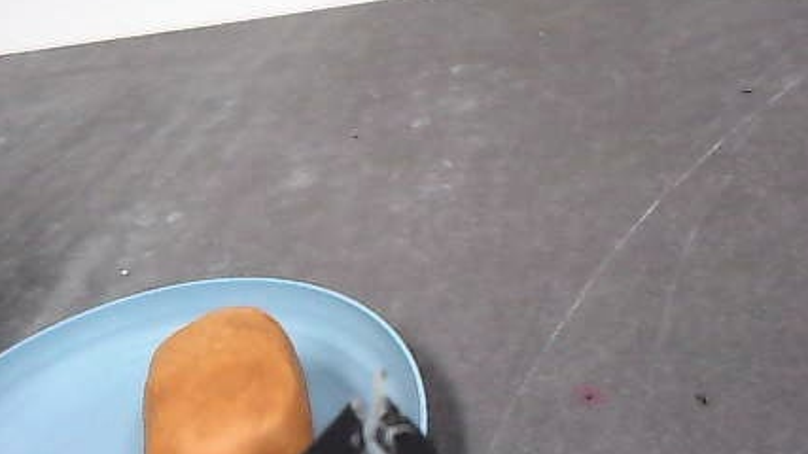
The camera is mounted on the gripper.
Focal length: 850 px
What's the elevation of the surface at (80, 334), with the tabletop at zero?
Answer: 20 mm
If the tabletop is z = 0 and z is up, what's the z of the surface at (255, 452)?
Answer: 48 mm
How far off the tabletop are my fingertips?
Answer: 123 mm
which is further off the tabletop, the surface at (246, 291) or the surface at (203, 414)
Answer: the surface at (203, 414)
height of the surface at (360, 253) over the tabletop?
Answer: 0 mm
